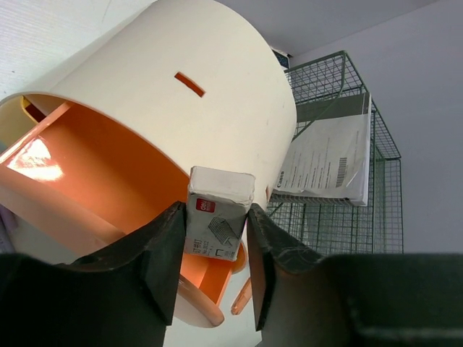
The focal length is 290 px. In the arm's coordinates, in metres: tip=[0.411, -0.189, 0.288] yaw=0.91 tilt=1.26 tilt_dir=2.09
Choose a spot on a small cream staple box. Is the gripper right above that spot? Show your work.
Small cream staple box: pixel (221, 195)
Where the gripper would land: (115, 214)
Gap right in the image: about -0.014 m, ignoring height (the point only appears right of the landing spot because of the viewpoint)
Gap up in the image: about 0.004 m
Image right, in the arm's axes = (cos(yaw), sin(yaw)) = (cos(0.91), sin(0.91)) = (0.614, 0.790)
Image up, in the arm's axes = (-sin(yaw), cos(yaw)) = (-0.790, 0.614)
Move = gap right * image right + gap up * image up = -0.014 * (0.614, 0.790) + 0.004 * (-0.790, 0.614) = (-0.012, -0.009) m
New position = tip + move = (0.411, -0.189) + (-0.012, -0.009) = (0.399, -0.198) m
Length of the move = sqrt((-0.012)^2 + (-0.009)^2) = 0.015 m
Lined up (within 0.02 m)? 0.015 < 0.02, so yes
